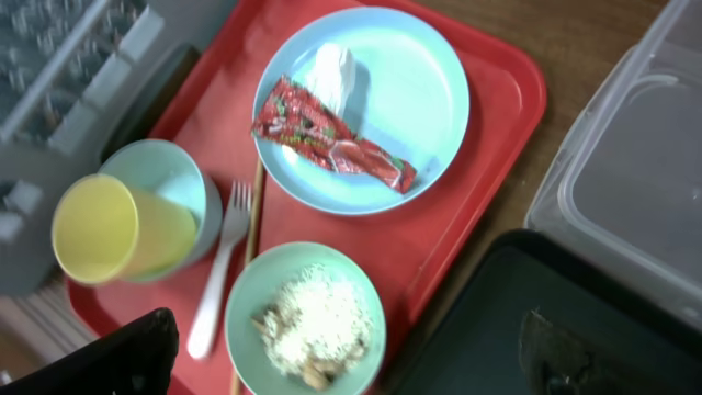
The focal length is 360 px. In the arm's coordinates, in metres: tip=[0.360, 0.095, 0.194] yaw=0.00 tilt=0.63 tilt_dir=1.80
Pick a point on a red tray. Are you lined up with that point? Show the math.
Red tray: pixel (403, 243)
Where the gripper would land if lowered vertically: (388, 284)
Gap right in the image: about 0.012 m
Gap up in the image: about 0.033 m
Image right, in the arm's axes = (cos(yaw), sin(yaw)) = (cos(0.00), sin(0.00)) = (1.000, 0.000)
Image up, in the arm's axes = (-sin(yaw), cos(yaw)) = (0.000, 1.000)
Move = gap right * image right + gap up * image up = 0.012 * (1.000, 0.000) + 0.033 * (0.000, 1.000) = (0.012, 0.033) m
Goal = tip + move = (0.360, 0.095) + (0.012, 0.033) = (0.372, 0.128) m
Length of the move = sqrt(0.012^2 + 0.033^2) = 0.035 m
Lined up (within 0.02 m)? 0.035 >= 0.02, so no
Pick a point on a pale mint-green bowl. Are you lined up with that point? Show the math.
Pale mint-green bowl: pixel (279, 264)
Where the gripper would land if lowered vertically: (388, 284)
Gap right in the image: about -0.085 m
Gap up in the image: about 0.015 m
Image right, in the arm's axes = (cos(yaw), sin(yaw)) = (cos(0.00), sin(0.00)) = (1.000, 0.000)
Image up, in the arm's axes = (-sin(yaw), cos(yaw)) = (0.000, 1.000)
Move = gap right * image right + gap up * image up = -0.085 * (1.000, 0.000) + 0.015 * (0.000, 1.000) = (-0.085, 0.015) m
Goal = tip + move = (0.360, 0.095) + (-0.085, 0.015) = (0.275, 0.110) m
Length of the move = sqrt((-0.085)^2 + 0.015^2) = 0.086 m
Lined up (within 0.02 m)? 0.086 >= 0.02, so no
